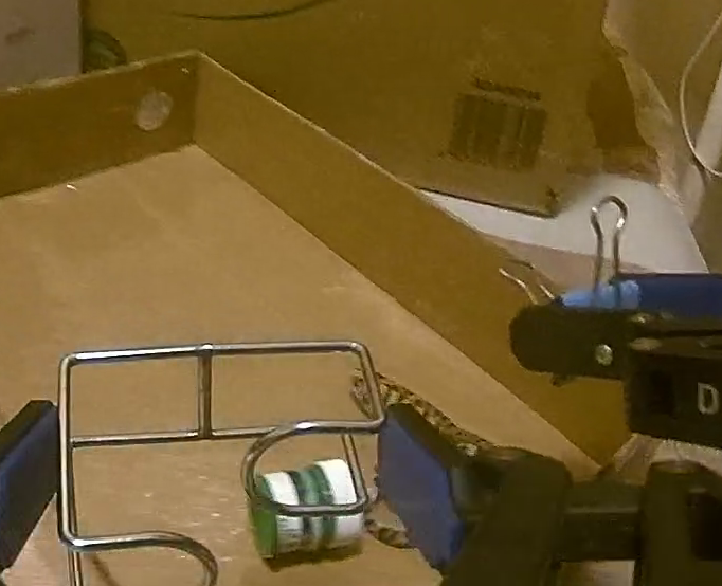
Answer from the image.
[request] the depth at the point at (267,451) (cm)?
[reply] 30.3cm
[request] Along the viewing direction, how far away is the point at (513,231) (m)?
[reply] 0.461m
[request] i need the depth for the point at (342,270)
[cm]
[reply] 40.3cm
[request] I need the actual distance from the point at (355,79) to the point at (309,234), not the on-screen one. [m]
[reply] 0.099m
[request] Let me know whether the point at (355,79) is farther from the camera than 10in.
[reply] yes
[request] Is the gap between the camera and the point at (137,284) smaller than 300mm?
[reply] no
